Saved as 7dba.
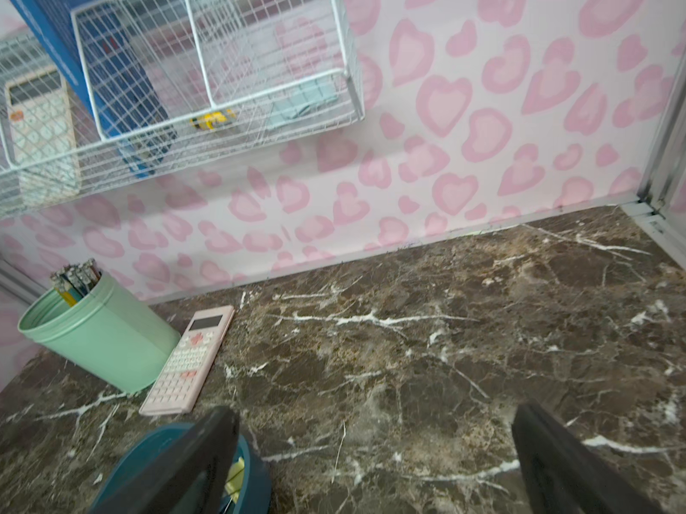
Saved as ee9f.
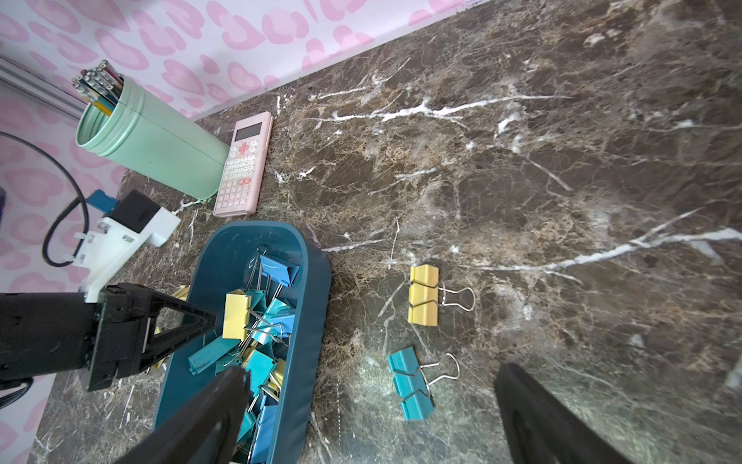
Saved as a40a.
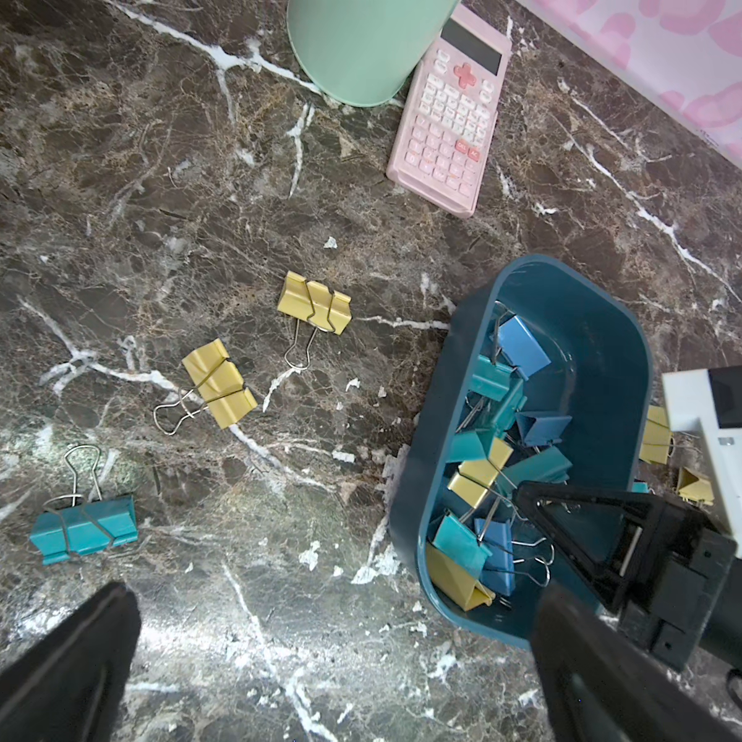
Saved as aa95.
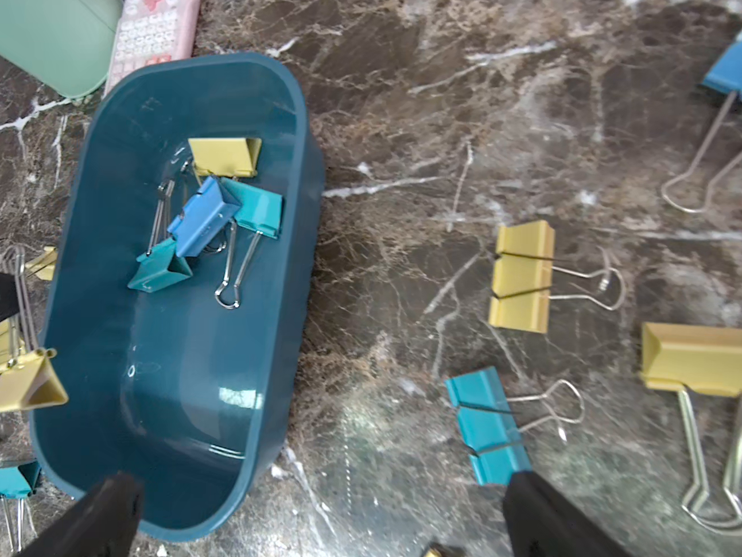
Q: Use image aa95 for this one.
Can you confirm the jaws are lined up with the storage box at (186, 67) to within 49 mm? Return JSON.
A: {"result": false}
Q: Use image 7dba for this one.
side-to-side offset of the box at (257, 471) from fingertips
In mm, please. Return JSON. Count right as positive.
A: {"right_mm": -110}
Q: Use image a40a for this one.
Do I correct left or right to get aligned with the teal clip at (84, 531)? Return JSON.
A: {"result": "left"}
